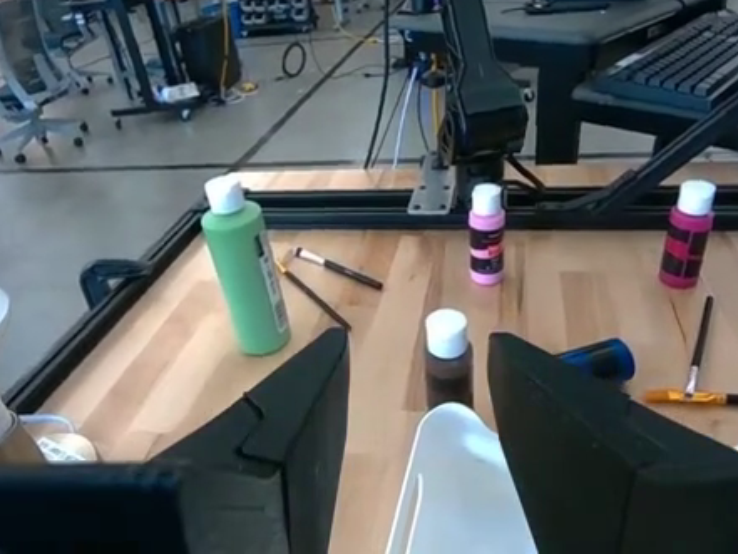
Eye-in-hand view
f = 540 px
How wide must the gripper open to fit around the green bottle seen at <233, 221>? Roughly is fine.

5 cm

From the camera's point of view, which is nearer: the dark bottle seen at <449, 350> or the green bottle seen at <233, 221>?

the dark bottle

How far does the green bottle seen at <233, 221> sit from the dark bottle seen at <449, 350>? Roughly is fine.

20 cm

